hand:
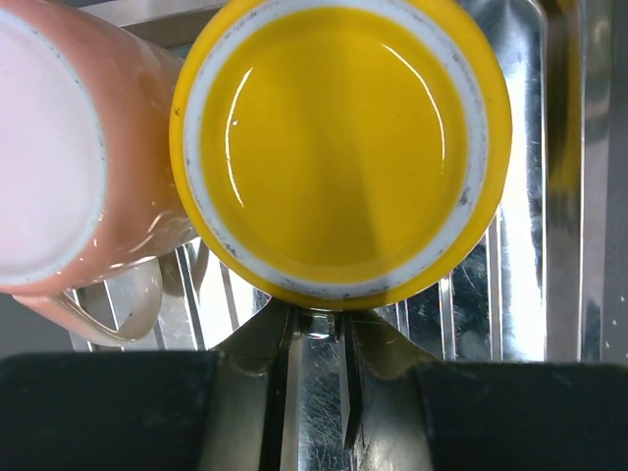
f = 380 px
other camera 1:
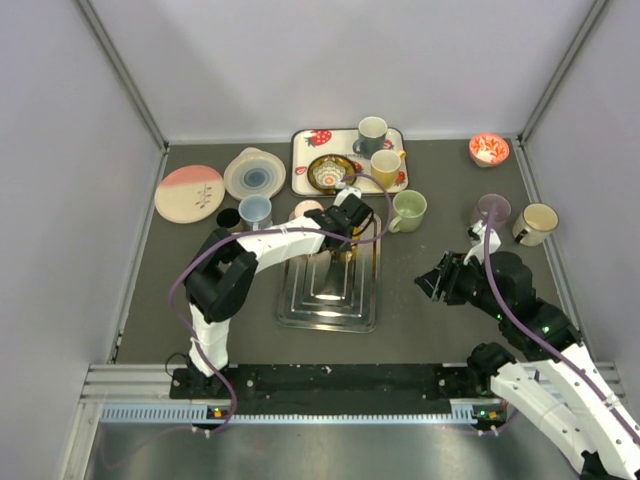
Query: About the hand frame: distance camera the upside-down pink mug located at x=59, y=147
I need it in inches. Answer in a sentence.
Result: The distance between the lens and the upside-down pink mug located at x=59, y=147 is 3.8 inches.
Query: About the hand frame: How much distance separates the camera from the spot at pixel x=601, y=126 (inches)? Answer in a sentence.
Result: The photo places the spot at pixel x=601, y=126 at a depth of 6.3 inches.
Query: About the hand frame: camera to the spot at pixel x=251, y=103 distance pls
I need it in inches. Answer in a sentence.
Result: The spot at pixel x=251, y=103 has a depth from the camera of 3.7 inches.
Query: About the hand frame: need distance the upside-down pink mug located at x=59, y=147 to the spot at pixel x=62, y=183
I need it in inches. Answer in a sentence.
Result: Measured point to point, the upside-down pink mug located at x=59, y=147 and the spot at pixel x=62, y=183 are 0.4 inches apart.
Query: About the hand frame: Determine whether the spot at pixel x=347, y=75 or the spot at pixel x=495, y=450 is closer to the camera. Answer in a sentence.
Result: Of the spot at pixel x=347, y=75 and the spot at pixel x=495, y=450, the shallower in depth is the spot at pixel x=495, y=450.
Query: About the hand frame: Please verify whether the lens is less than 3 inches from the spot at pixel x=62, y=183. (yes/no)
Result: No.
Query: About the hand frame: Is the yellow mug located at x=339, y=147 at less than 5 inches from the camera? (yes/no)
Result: Yes.
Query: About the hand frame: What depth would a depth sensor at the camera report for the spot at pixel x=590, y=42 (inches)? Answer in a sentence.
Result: From the lens, the spot at pixel x=590, y=42 is about 6.0 inches away.
